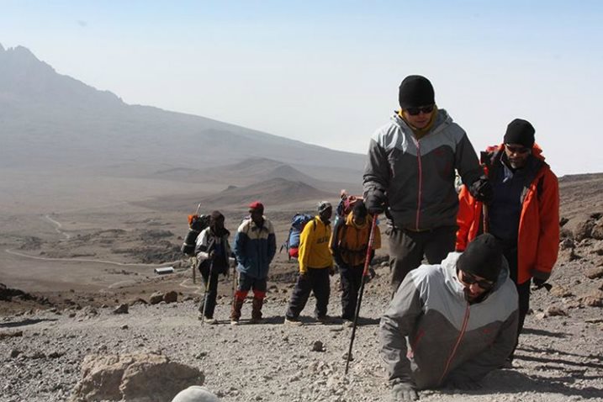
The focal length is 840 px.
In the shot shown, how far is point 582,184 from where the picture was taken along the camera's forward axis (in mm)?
27750

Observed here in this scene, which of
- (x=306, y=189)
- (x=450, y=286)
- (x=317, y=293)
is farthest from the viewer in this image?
(x=306, y=189)

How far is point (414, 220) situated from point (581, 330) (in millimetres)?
3327

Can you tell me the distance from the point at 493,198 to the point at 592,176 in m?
29.7

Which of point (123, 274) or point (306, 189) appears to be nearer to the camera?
point (123, 274)

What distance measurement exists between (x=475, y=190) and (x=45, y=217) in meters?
59.3

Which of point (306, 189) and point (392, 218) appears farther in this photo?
point (306, 189)

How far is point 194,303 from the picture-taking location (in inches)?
550

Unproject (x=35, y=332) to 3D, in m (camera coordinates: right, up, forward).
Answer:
(-3.52, -1.74, 11.05)

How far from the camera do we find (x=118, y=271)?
30343mm

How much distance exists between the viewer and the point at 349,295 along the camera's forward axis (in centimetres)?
996

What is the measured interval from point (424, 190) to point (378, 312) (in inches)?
216

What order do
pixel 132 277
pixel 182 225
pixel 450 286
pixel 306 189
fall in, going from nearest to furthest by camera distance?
pixel 450 286 < pixel 132 277 < pixel 182 225 < pixel 306 189

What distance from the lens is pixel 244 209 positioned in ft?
197

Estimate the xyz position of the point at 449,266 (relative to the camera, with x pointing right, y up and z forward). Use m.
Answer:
(0.90, -0.40, 5.09)

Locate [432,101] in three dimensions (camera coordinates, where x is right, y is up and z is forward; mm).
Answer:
(886, 673, 5641)

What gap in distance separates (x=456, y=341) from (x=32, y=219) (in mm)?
57531

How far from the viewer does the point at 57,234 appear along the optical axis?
163ft

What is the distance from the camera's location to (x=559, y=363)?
21.0 ft

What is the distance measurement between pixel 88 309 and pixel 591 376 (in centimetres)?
947

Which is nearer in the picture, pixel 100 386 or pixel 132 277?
pixel 100 386

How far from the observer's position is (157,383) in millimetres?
5745

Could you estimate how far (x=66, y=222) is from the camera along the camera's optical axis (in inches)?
2277
